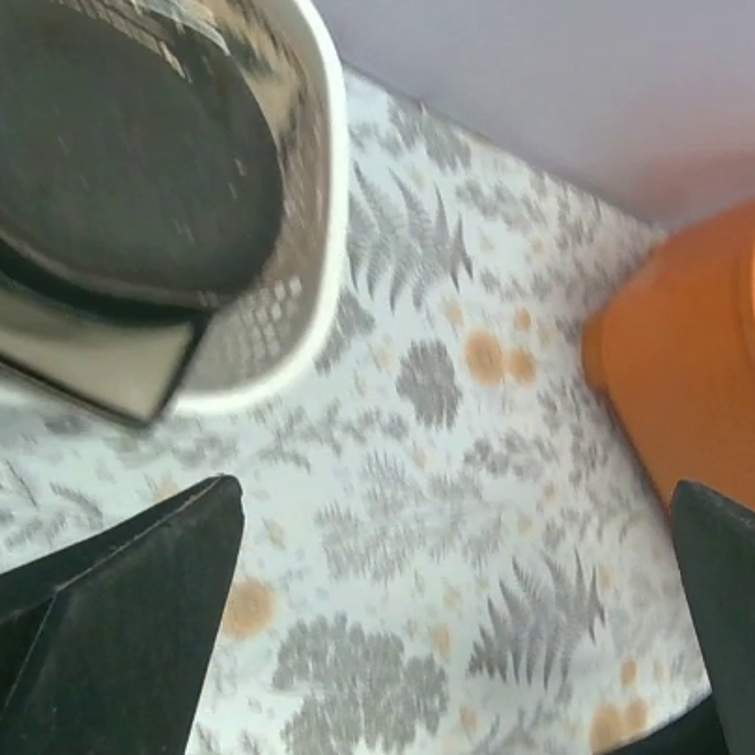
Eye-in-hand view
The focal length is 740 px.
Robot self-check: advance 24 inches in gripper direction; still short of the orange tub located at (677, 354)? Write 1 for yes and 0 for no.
0

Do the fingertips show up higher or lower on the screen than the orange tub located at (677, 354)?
lower

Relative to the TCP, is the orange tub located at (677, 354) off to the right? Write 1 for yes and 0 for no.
1

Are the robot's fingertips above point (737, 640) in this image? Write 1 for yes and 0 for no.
1

